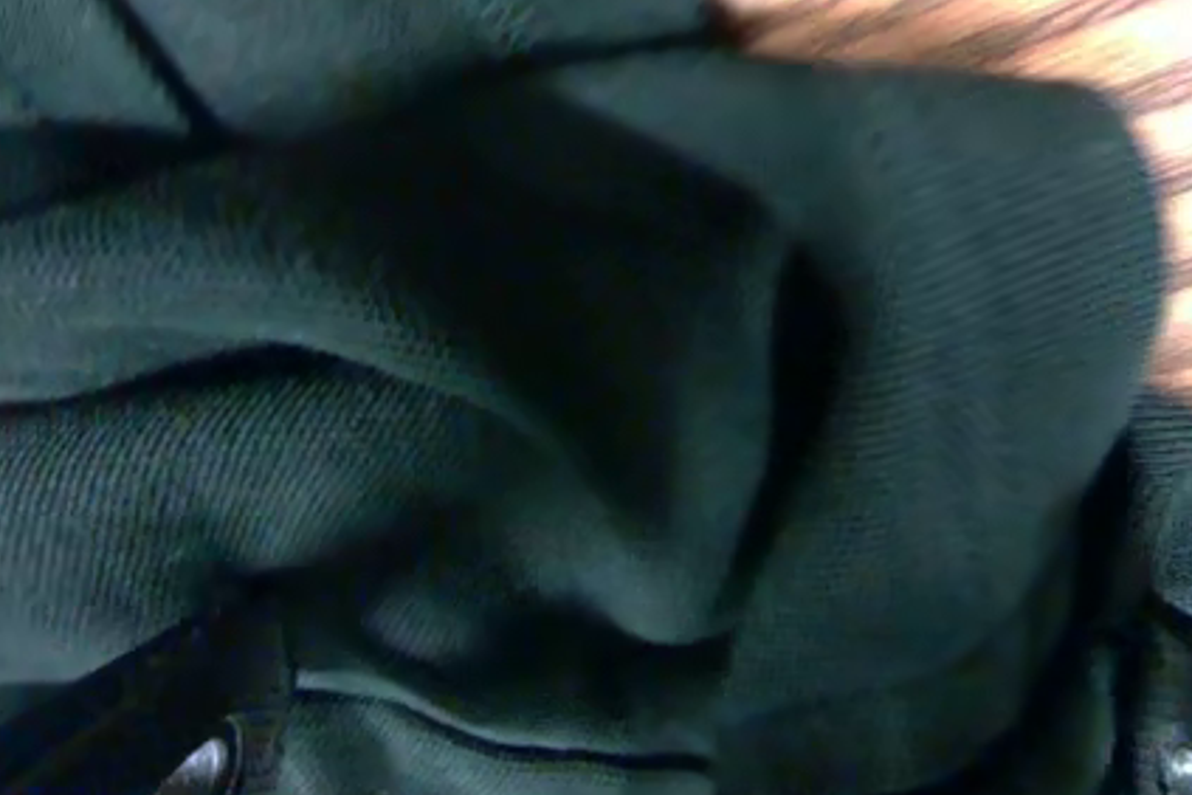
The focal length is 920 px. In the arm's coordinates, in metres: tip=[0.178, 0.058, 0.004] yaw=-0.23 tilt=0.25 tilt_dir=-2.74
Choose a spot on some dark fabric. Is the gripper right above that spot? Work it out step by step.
Dark fabric: pixel (604, 359)
Where the gripper would land: (710, 635)
Offset right in the picture ≈ -0.010 m
Offset up in the picture ≈ 0.031 m
Picture right, in the arm's axes = (cos(yaw), sin(yaw)) = (cos(-0.23), sin(-0.23)) = (0.974, -0.228)
Picture up, in the arm's axes = (-sin(yaw), cos(yaw)) = (0.228, 0.974)
Move = offset right * picture right + offset up * picture up = -0.010 * (0.974, -0.228) + 0.031 * (0.228, 0.974) = (-0.003, 0.032) m
Goal = tip + move = (0.178, 0.058) + (-0.003, 0.032) = (0.175, 0.090) m
Distance to move = sqrt((-0.003)^2 + 0.032^2) = 0.032 m
Lined up (within 0.02 m)? 0.032 >= 0.02, so no
